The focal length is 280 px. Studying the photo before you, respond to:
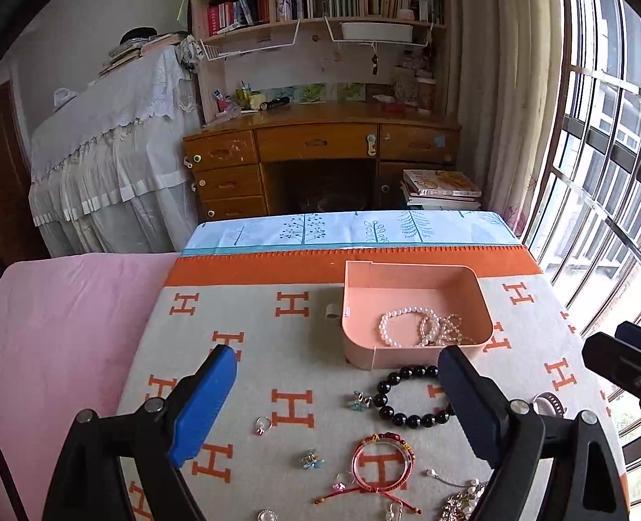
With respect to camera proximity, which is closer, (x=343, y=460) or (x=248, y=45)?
(x=343, y=460)

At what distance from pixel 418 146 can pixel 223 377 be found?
3.678ft

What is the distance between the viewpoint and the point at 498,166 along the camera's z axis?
0.680 m

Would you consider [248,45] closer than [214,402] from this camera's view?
No

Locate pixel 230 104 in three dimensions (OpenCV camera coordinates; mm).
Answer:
(-490, -844, 1272)

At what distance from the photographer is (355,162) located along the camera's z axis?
4.029 feet

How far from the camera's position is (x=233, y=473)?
20.7cm

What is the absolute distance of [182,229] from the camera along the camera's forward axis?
1.264m

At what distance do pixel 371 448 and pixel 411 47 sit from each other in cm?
161.2

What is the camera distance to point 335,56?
120.1 cm

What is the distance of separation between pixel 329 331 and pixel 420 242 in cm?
23.9

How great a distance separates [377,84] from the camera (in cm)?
128.3

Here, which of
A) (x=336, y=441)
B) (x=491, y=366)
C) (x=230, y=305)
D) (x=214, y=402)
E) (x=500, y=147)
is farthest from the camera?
(x=500, y=147)

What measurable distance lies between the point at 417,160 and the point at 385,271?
2.823ft

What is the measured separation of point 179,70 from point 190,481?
147.7 centimetres

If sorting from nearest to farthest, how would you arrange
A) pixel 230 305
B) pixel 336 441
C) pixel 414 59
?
1. pixel 336 441
2. pixel 230 305
3. pixel 414 59

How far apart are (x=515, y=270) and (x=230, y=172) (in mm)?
1130

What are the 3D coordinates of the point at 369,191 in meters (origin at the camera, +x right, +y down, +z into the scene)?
(0.252, -0.362, 1.393)

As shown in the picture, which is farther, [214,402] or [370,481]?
[370,481]

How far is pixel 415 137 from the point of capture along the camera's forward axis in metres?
0.975

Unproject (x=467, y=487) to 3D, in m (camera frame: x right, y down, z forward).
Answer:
(0.140, 0.218, 0.170)

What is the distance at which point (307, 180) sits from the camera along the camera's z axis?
4.752 ft

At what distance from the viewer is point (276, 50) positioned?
46.55 inches
